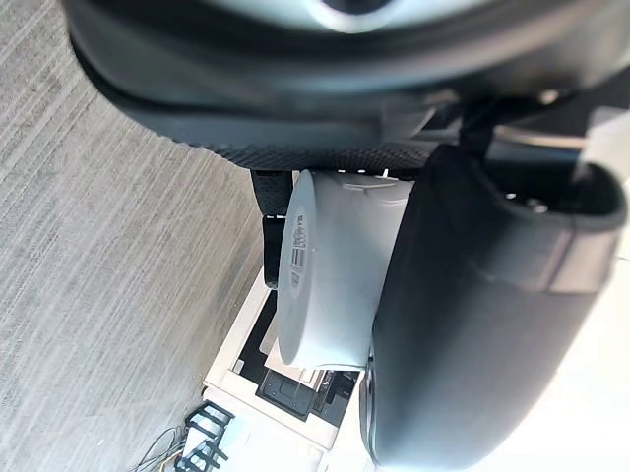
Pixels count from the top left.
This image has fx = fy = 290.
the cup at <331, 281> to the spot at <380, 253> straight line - 0.6 in
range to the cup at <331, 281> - 3.1 in
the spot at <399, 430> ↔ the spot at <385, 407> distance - 0.2 in
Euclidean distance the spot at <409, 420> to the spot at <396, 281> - 1.2 in
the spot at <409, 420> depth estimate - 2.5 in
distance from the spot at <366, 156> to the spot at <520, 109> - 1.8 in
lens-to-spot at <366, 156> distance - 3.4 in
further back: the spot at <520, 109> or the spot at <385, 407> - the spot at <385, 407>
